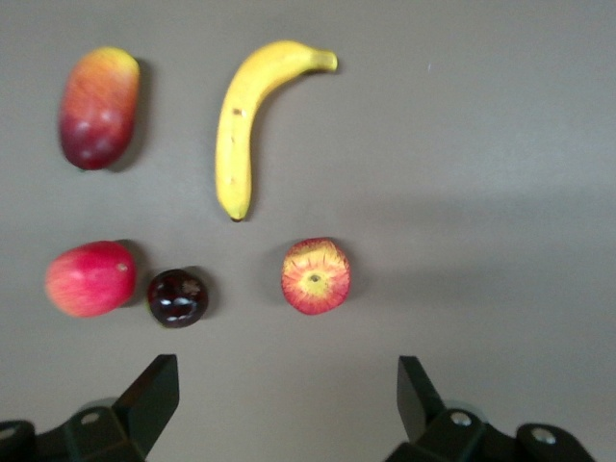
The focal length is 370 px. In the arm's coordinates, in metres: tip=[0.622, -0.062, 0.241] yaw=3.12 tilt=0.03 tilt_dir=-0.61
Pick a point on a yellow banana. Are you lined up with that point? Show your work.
Yellow banana: at (276, 63)
Going straight down, the gripper lands at: (305, 288)
Gap right in the picture ≈ -0.024 m
Gap up in the picture ≈ 0.212 m
Picture right, in the arm's axes = (cos(yaw), sin(yaw)) = (cos(3.12), sin(3.12)) = (-1.000, 0.022)
Picture up, in the arm's axes = (-sin(yaw), cos(yaw)) = (-0.022, -1.000)
Move = gap right × picture right + gap up × picture up = -0.024 × (-1.000, 0.022) + 0.212 × (-0.022, -1.000) = (0.019, -0.213) m
New position = tip + move = (0.622, -0.062) + (0.019, -0.213) = (0.641, -0.275) m
Distance to move = √(0.019² + (-0.213)²) = 0.214 m
Lined up (within 0.02 m)? 0.214 ≥ 0.02, so no
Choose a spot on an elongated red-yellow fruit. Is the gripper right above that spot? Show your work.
Elongated red-yellow fruit: at (99, 100)
Going straight down, the gripper lands at: (305, 288)
Gap right in the picture ≈ -0.189 m
Gap up in the picture ≈ 0.178 m
Picture right, in the arm's axes = (cos(yaw), sin(yaw)) = (cos(3.12), sin(3.12)) = (-1.000, 0.022)
Picture up, in the arm's axes = (-sin(yaw), cos(yaw)) = (-0.022, -1.000)
Move = gap right × picture right + gap up × picture up = -0.189 × (-1.000, 0.022) + 0.178 × (-0.022, -1.000) = (0.185, -0.182) m
New position = tip + move = (0.622, -0.062) + (0.185, -0.182) = (0.807, -0.244) m
Distance to move = √(0.185² + (-0.182)²) = 0.260 m
Lined up (within 0.02 m)? 0.260 ≥ 0.02, so no
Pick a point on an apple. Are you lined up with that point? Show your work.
Apple: at (315, 267)
Going straight down, the gripper lands at: (305, 288)
Gap right in the picture ≈ 0.010 m
Gap up in the picture ≈ 0.020 m
Picture right, in the arm's axes = (cos(yaw), sin(yaw)) = (cos(3.12), sin(3.12)) = (-1.000, 0.022)
Picture up, in the arm's axes = (-sin(yaw), cos(yaw)) = (-0.022, -1.000)
Move = gap right × picture right + gap up × picture up = 0.010 × (-1.000, 0.022) + 0.020 × (-0.022, -1.000) = (-0.010, -0.020) m
New position = tip + move = (0.622, -0.062) + (-0.010, -0.020) = (0.612, -0.082) m
Distance to move = √((-0.010)² + (-0.020)²) = 0.022 m
Lined up (within 0.02 m)? 0.022 ≥ 0.02, so no
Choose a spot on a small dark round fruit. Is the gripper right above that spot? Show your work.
Small dark round fruit: at (178, 298)
Going straight down, the gripper lands at: (305, 288)
Gap right in the picture ≈ -0.125 m
Gap up in the picture ≈ -0.013 m
Picture right, in the arm's axes = (cos(yaw), sin(yaw)) = (cos(3.12), sin(3.12)) = (-1.000, 0.022)
Picture up, in the arm's axes = (-sin(yaw), cos(yaw)) = (-0.022, -1.000)
Move = gap right × picture right + gap up × picture up = -0.125 × (-1.000, 0.022) + (-0.013) × (-0.022, -1.000) = (0.125, 0.010) m
New position = tip + move = (0.622, -0.062) + (0.125, 0.010) = (0.747, -0.052) m
Distance to move = √(0.125² + 0.010²) = 0.125 m
Lined up (within 0.02 m)? 0.125 ≥ 0.02, so no
